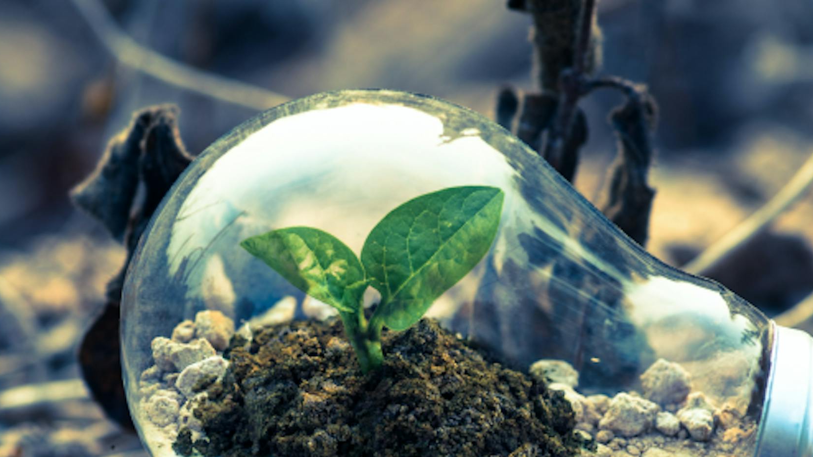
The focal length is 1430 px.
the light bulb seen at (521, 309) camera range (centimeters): 18.1
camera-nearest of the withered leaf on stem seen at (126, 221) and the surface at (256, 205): surface at (256, 205)
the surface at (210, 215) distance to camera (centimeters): 17.7
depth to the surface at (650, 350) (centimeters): 18.0
